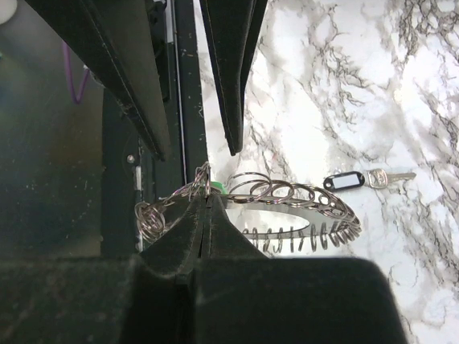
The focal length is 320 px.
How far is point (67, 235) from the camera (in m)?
0.449
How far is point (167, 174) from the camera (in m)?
0.447
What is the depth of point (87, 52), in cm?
10.5
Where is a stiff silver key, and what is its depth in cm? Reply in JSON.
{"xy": [380, 178], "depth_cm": 38.0}
